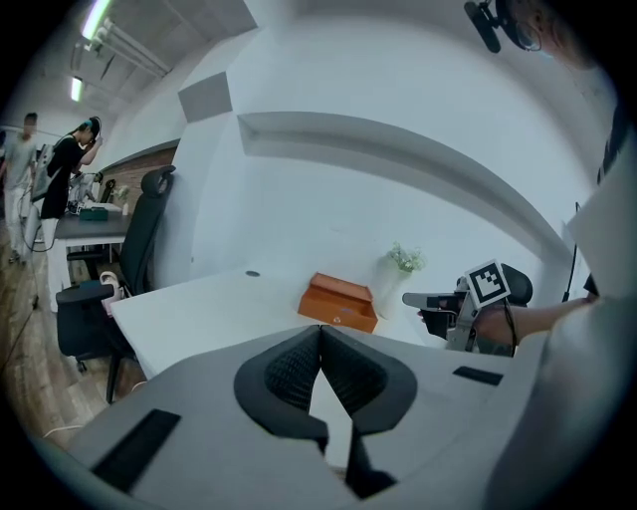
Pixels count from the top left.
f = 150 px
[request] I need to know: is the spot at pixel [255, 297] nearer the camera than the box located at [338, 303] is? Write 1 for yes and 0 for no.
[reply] 1
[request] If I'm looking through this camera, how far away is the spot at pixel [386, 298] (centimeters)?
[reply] 58.3 centimeters
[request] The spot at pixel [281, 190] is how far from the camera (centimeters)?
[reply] 71.2 centimeters
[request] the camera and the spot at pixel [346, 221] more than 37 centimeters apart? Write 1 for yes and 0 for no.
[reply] 1
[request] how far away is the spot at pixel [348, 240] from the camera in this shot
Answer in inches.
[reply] 26.8 inches
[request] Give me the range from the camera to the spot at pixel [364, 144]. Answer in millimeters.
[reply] 629 millimeters
